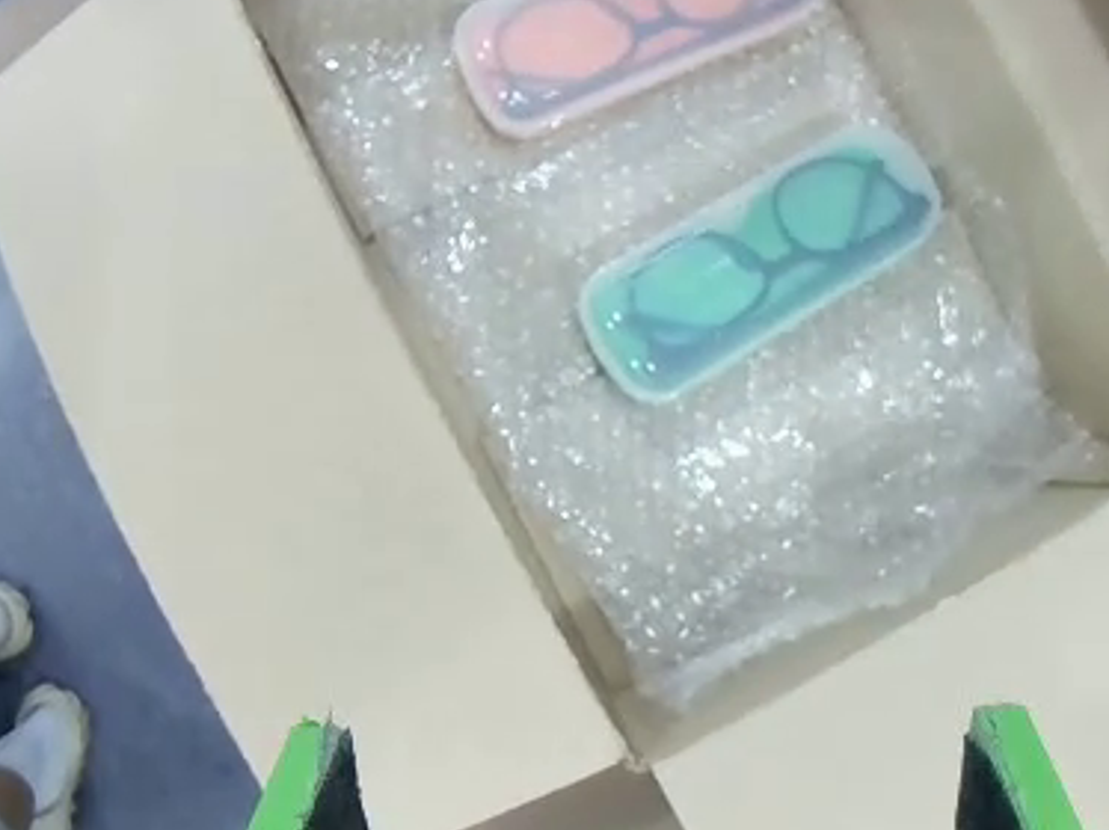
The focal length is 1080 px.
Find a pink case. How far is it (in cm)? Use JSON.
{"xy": [636, 13], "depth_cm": 43.4}
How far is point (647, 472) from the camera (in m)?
0.43
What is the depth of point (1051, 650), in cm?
35.6
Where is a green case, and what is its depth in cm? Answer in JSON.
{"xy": [763, 265], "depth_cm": 42.9}
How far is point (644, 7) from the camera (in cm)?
43.4
